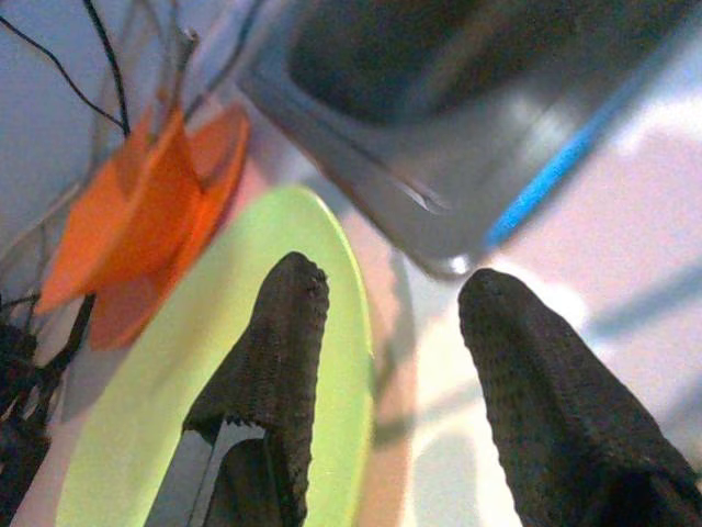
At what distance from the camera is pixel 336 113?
280 millimetres

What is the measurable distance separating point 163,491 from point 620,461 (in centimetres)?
5.7

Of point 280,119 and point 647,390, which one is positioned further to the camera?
point 280,119

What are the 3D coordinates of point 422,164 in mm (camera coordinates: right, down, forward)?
(32, -45, 199)

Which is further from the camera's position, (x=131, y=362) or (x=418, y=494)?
(x=131, y=362)

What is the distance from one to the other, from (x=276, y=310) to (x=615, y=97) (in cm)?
13.9

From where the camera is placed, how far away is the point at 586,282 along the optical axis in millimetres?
130

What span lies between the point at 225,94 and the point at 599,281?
418 millimetres

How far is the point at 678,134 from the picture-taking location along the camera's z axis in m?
0.131

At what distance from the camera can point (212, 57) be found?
489 millimetres

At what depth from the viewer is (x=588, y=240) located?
13.5 cm

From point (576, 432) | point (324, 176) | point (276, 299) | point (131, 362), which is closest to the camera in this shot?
point (576, 432)

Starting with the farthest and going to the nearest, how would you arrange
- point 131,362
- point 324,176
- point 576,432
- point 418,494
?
point 131,362, point 324,176, point 418,494, point 576,432

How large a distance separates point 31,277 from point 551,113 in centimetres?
61.2

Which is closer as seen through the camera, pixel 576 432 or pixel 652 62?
pixel 576 432

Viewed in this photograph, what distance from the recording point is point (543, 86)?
6.75 inches

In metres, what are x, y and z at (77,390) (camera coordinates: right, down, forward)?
(-0.236, 0.107, 0.379)

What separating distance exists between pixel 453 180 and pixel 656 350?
96 mm

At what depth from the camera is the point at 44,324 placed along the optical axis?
52.6cm

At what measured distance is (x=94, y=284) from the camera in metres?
0.302

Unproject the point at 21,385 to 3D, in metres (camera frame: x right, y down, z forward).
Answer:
(-0.325, 0.118, 0.434)

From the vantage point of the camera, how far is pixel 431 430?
14.1 centimetres

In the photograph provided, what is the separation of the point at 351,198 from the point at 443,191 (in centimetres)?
5.6
